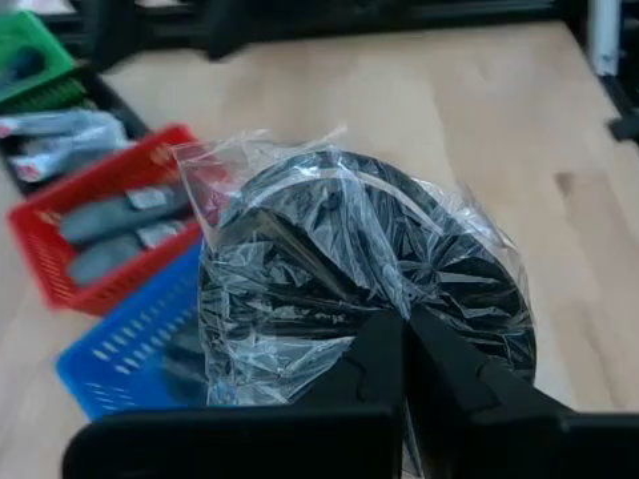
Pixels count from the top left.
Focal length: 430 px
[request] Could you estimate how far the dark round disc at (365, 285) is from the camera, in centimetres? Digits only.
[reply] 10.6
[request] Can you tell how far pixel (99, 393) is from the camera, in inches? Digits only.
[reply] 10.9
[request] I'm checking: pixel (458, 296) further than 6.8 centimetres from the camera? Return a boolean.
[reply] True
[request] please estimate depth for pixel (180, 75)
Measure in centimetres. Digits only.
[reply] 51.7
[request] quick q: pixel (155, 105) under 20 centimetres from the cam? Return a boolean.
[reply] False
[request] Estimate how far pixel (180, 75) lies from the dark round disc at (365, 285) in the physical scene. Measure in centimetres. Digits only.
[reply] 48.8
